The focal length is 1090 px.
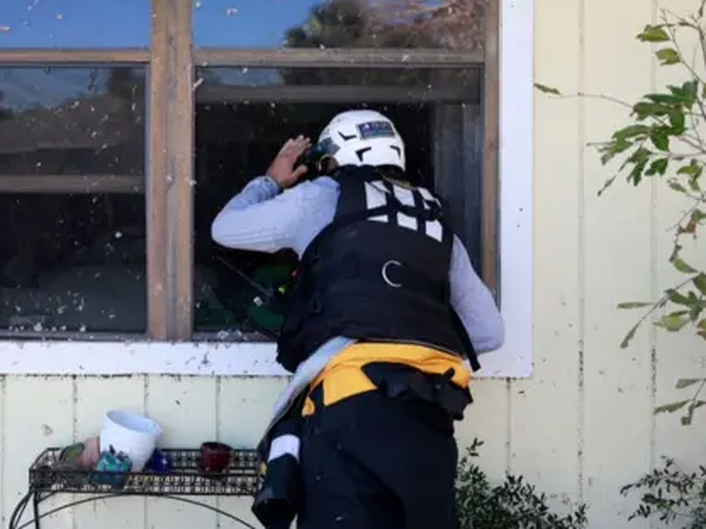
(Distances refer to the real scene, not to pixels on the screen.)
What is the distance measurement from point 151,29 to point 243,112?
419mm

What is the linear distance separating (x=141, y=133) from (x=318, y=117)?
61 cm

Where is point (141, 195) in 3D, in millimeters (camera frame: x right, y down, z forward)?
(-724, -236, 3695)

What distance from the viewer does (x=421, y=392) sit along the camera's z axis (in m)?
2.92

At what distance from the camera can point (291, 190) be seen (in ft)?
10.6

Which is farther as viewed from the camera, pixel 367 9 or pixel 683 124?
pixel 367 9

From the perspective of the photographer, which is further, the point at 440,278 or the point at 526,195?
the point at 526,195

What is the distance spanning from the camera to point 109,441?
337 centimetres

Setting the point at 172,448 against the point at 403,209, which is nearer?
the point at 403,209

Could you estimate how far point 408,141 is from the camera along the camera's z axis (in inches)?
149

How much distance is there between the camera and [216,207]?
12.2 ft

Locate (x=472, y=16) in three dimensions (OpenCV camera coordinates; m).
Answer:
(0.41, -0.86, 3.78)

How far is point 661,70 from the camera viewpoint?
148 inches

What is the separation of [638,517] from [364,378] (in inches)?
53.4

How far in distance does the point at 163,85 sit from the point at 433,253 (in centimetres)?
120

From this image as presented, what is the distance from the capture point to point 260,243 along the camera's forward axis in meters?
3.28

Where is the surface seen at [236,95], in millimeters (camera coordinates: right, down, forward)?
(-400, -582, 3730)

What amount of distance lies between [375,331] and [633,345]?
1.20 metres

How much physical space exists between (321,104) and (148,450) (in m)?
1.31

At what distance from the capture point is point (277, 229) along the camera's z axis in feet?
10.5

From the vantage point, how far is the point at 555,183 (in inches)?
147
